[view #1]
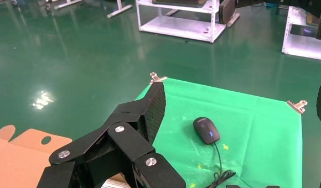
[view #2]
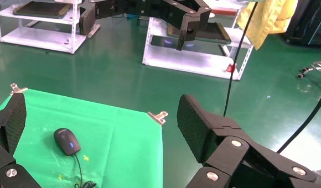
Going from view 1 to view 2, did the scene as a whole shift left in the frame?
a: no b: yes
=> b: yes
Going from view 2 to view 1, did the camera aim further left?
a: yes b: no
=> a: yes
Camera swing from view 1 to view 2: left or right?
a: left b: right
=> b: right
